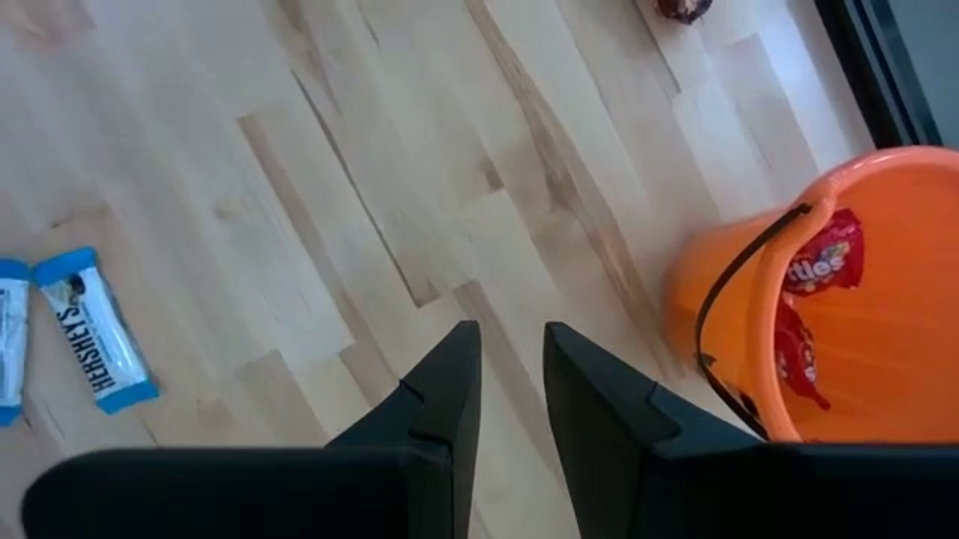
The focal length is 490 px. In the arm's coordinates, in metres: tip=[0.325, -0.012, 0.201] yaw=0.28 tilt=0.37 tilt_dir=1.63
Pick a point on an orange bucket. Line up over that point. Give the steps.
Orange bucket: at (839, 300)
Going straight down, the gripper lands at: (465, 296)
Gap right in the picture ≈ 0.242 m
Gap up in the picture ≈ 0.000 m
Picture right, in the arm's axes = (cos(yaw), sin(yaw)) = (cos(0.28), sin(0.28)) = (0.961, 0.276)
Picture up, in the arm's axes = (-sin(yaw), cos(yaw)) = (-0.276, 0.961)
Move = gap right × picture right + gap up × picture up = 0.242 × (0.961, 0.276) + 0.000 × (-0.276, 0.961) = (0.233, 0.067) m
New position = tip + move = (0.325, -0.012) + (0.233, 0.067) = (0.558, 0.055) m
Length of the move = √(0.233² + 0.067²) = 0.242 m
Already lined up (within 0.02 m)? 0.242 ≥ 0.02, so no
